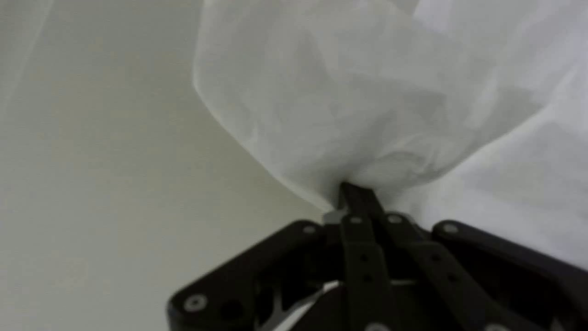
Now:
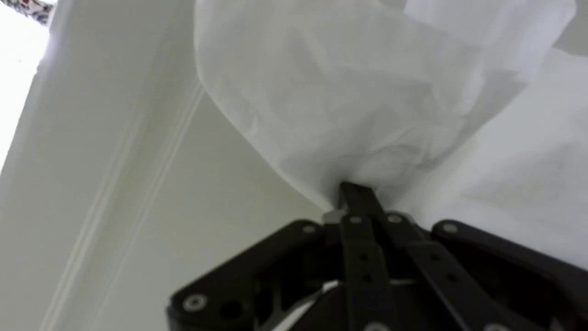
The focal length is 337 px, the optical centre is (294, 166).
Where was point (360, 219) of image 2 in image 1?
on the gripper
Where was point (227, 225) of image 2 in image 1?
[79, 181]
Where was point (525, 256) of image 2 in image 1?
on the gripper
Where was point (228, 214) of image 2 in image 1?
[79, 168]
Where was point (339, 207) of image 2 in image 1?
on the gripper
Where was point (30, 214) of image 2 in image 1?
out of view
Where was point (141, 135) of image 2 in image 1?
out of view
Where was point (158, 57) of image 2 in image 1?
out of view
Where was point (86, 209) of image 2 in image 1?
out of view
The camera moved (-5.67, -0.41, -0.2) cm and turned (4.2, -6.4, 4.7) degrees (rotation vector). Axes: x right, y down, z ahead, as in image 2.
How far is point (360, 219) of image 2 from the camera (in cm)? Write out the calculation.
In image 1: it moves with the camera, so can't triangulate
Depth: about 12.5 cm
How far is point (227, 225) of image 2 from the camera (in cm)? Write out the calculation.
In image 1: (79, 181)
Lens distortion: small
Without the rotation = (79, 181) rotated by (-4.2, 6.4, -4.7) degrees = (130, 219)
Parallax in x = 130 - 227 = -97 px
Pixels from centre = 130 - 294 = -164 px
Depth = (focal length * move right - pixels from centre * move ahead) / parallax = (337 * (-5.67) - (-164) * (-0.2)) / (-97) = (-1910.79 - 32.8) / (-97) = -1943.59 / (-97) = 20.0 cm
